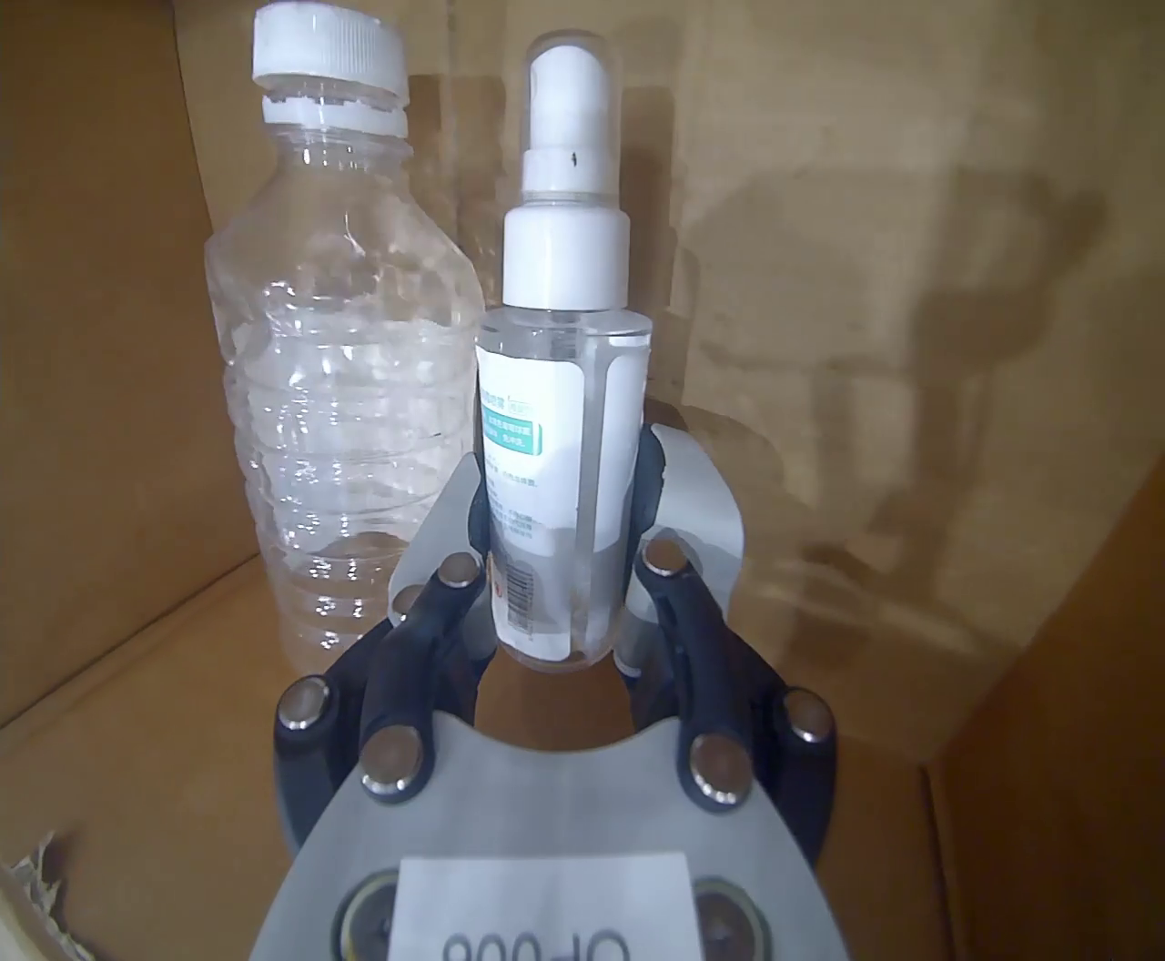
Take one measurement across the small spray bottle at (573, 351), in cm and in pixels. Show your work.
Real size ≈ 3.5 cm
Edges: (477, 342), (647, 359)
Size in pixels = √((647 − 477)² + (359 − 342)²) = 171 px
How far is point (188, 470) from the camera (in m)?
0.172
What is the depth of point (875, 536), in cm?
10.8
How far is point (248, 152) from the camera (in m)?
0.137
